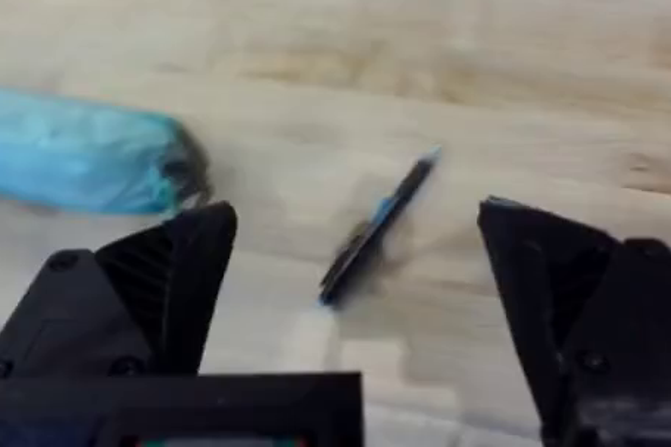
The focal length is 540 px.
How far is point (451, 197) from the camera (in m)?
0.390
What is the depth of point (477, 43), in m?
0.407
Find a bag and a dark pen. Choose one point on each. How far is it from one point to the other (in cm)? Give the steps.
Bag: pixel (38, 150), depth ≈ 34.1 cm
Dark pen: pixel (377, 227), depth ≈ 38.5 cm
Gap across the image ≈ 22.3 cm
Depth gap = 38.5 − 34.1 = 4.4 cm
Distance = √(gap across the image² + depth gap²) = √(22.3² + 4.4²) = 22.7 cm
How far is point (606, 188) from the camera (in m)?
0.378
